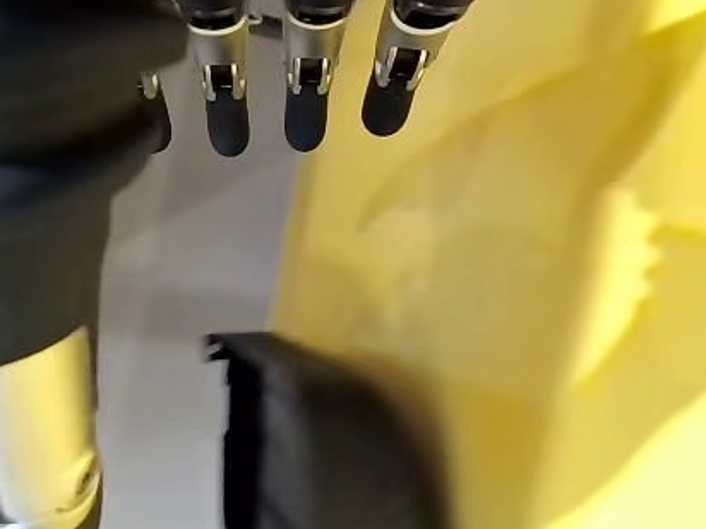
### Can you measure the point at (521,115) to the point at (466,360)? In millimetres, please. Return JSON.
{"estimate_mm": 77}

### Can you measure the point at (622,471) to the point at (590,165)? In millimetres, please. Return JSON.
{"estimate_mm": 70}

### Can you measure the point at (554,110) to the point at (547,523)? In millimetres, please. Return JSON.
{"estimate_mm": 106}

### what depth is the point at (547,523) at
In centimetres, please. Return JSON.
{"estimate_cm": 14.3}

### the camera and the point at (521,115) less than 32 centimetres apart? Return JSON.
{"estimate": true}

